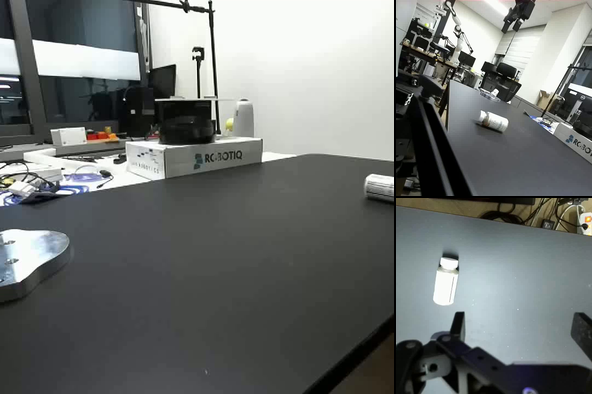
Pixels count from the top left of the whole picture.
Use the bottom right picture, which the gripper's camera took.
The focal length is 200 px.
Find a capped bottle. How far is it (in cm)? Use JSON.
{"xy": [445, 282], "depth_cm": 46.6}
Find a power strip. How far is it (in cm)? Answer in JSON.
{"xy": [586, 220], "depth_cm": 123.6}
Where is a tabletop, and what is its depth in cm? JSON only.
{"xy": [525, 279], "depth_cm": 51.3}
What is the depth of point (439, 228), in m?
0.47
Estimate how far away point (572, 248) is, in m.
0.49
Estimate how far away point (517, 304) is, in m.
0.53
